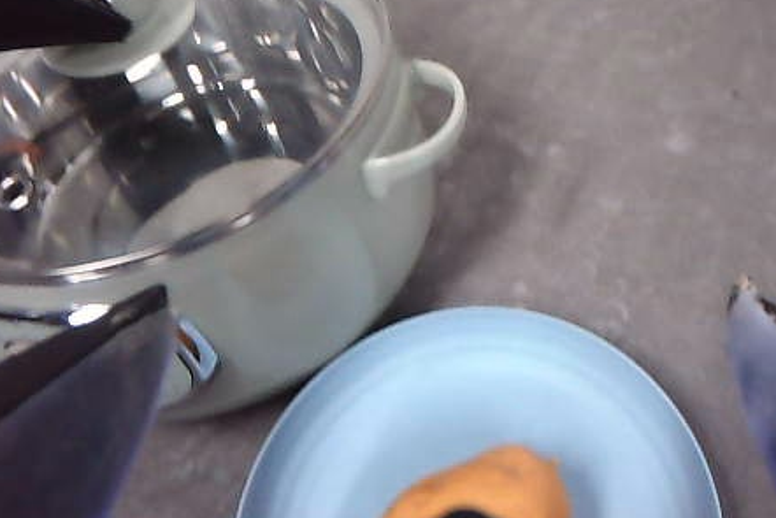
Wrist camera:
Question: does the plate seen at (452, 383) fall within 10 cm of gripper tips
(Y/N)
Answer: N.

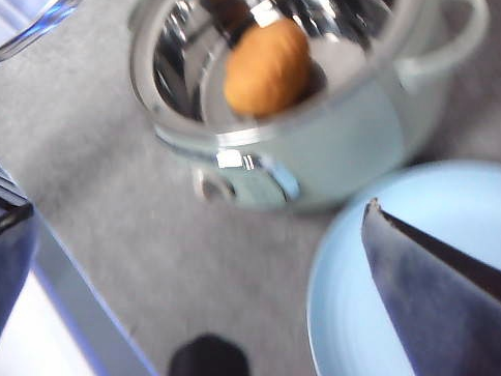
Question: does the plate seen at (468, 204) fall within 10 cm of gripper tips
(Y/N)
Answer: N.

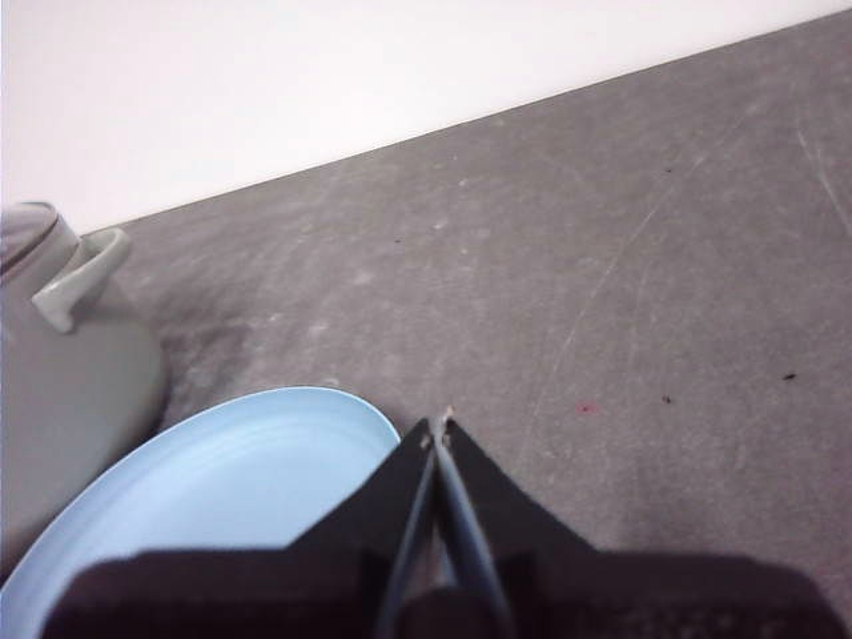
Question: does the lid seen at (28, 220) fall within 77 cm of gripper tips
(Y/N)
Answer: Y.

